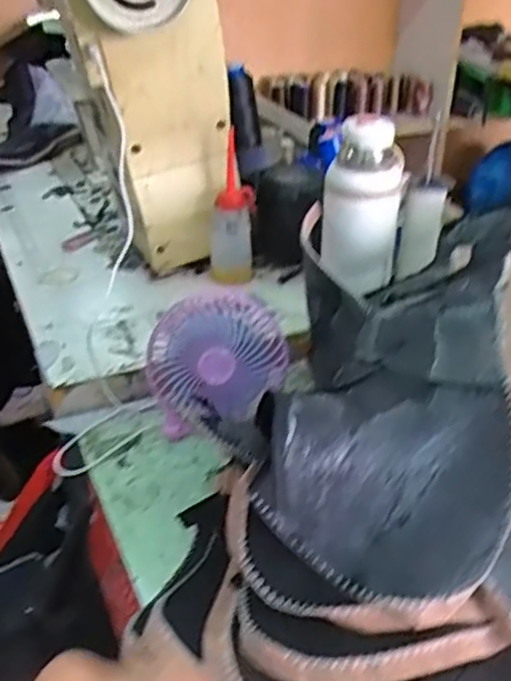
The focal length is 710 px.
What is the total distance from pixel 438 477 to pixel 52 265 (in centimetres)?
66.1

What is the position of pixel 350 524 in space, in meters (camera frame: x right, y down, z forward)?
(0.061, 0.118, 0.447)

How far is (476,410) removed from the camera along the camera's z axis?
460mm

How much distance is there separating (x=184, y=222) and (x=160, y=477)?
1.220ft

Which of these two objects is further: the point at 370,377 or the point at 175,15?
the point at 175,15

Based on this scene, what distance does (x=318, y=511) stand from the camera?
45.0 centimetres

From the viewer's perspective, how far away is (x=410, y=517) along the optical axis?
1.445ft

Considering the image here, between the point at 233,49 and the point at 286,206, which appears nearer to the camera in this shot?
the point at 286,206

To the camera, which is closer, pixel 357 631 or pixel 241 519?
pixel 357 631

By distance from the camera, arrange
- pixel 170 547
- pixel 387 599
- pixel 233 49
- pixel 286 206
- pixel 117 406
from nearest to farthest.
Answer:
pixel 387 599
pixel 170 547
pixel 117 406
pixel 286 206
pixel 233 49

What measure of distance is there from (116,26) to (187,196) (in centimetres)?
21.3

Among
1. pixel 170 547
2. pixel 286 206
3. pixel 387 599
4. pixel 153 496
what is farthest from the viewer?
pixel 286 206

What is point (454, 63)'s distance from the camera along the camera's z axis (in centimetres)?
212.1

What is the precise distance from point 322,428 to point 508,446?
11.7cm

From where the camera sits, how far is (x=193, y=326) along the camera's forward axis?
0.688 metres

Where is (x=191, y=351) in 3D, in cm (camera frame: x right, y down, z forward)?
(-5.9, 1.2, 67.4)

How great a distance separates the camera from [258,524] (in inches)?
18.97

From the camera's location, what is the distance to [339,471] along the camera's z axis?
0.451 m

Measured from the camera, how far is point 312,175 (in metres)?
0.927

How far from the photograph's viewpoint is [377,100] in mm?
2179

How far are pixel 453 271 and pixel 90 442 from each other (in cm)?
38.8

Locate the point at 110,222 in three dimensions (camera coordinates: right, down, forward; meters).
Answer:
(-0.212, -0.170, 1.075)

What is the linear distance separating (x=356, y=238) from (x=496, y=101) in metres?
1.691
